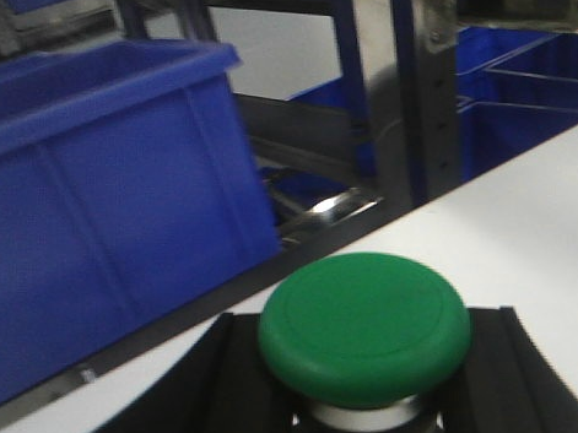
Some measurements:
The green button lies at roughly 11 centimeters from the camera.
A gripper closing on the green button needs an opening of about 4 centimeters.
